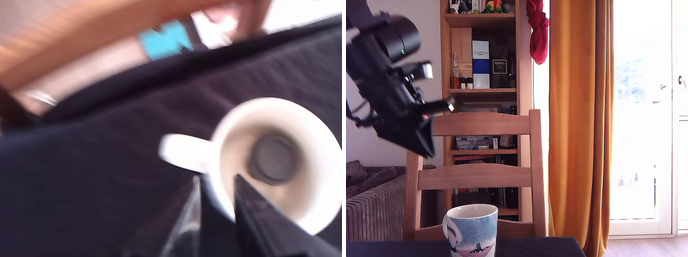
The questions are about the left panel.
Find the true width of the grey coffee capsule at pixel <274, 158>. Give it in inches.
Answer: About 1.3 in.
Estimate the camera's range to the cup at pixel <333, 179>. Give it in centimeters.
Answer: About 21.0 cm.
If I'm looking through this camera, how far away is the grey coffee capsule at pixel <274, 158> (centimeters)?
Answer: About 23.6 cm.
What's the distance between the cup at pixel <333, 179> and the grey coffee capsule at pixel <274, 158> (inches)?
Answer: About 1.6 in.
